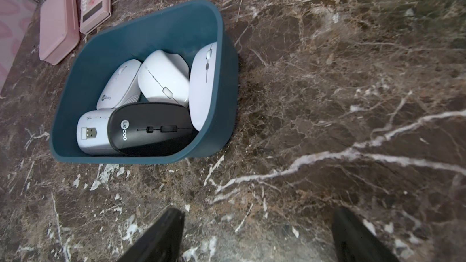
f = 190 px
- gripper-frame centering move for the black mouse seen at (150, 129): left 116 mm / down 27 mm
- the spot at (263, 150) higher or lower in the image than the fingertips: higher
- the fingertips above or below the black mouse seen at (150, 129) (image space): below
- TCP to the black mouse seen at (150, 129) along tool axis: 119 mm
